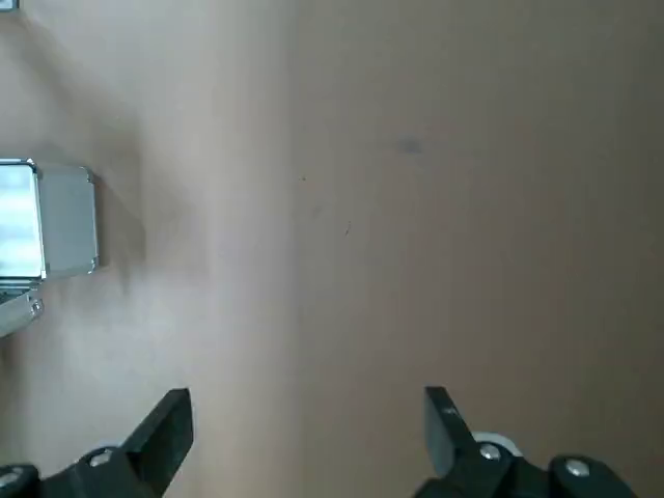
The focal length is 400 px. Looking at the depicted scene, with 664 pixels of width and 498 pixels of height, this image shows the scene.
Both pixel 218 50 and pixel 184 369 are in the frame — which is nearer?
pixel 218 50

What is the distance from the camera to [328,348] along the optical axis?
0.626m

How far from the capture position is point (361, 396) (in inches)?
24.83

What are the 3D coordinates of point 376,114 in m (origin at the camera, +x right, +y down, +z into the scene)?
(0.062, -0.198, 0.584)

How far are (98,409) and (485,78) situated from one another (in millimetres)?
797

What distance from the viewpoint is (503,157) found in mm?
580

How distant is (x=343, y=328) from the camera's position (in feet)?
2.036

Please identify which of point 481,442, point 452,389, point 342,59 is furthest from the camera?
point 452,389

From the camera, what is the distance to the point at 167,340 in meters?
0.640

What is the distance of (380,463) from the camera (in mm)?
640

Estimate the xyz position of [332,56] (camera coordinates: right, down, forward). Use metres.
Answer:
(-0.001, -0.282, 0.579)

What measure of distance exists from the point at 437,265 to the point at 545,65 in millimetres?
320

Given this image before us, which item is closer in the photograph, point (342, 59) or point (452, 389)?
point (342, 59)

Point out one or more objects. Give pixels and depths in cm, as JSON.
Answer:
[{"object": "kit", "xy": [47, 222], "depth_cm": 51.7}]

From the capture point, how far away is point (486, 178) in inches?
23.02

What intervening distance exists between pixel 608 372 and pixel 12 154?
38.45 inches

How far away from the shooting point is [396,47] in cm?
57.2

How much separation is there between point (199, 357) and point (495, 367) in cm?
46.3
